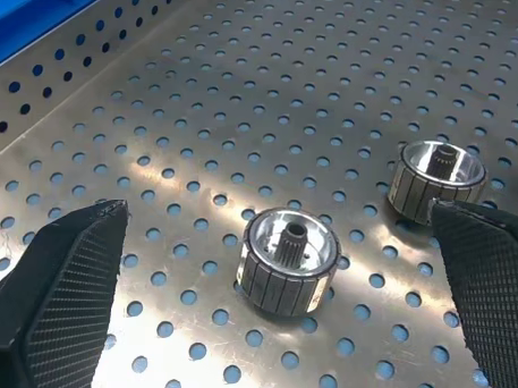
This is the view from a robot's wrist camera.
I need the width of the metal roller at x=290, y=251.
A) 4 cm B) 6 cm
A) 4 cm

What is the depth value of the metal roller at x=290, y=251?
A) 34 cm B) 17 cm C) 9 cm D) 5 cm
B) 17 cm

